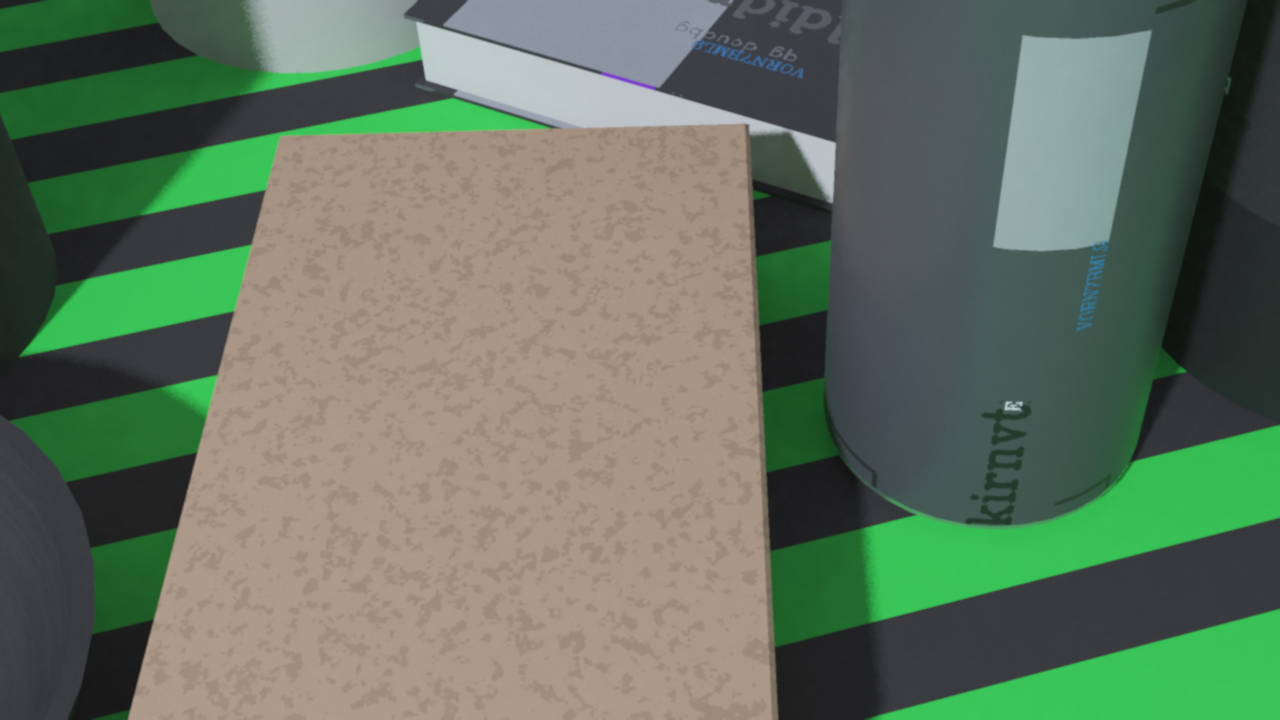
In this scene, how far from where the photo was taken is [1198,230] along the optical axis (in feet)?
0.927

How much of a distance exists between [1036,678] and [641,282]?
0.286ft

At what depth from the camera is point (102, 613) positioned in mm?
274

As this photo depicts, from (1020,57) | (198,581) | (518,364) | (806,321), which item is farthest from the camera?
(806,321)

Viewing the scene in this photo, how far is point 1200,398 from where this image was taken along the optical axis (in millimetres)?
296

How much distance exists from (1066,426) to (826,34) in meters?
0.119

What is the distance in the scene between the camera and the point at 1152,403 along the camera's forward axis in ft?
0.969

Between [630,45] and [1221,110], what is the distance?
124 millimetres

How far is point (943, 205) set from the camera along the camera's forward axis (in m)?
0.229

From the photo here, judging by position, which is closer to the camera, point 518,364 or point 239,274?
point 518,364

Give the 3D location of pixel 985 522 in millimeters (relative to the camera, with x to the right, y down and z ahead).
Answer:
(55, 26, 271)

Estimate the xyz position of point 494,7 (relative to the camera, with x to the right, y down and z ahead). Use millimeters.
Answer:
(-30, -74, 356)

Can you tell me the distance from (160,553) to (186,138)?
11.2 cm

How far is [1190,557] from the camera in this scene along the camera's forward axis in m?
0.272

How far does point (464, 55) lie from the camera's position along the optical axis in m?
0.358

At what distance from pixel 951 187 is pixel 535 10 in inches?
5.96

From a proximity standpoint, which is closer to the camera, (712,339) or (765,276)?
(712,339)

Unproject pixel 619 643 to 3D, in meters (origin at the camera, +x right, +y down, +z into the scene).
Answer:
(-0.003, 0.038, 0.227)

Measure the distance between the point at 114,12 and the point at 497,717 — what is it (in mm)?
240

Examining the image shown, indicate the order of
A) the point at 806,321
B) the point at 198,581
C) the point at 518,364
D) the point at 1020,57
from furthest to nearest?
the point at 806,321 → the point at 518,364 → the point at 198,581 → the point at 1020,57

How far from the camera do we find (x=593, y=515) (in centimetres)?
24.2

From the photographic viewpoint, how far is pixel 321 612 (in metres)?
0.232
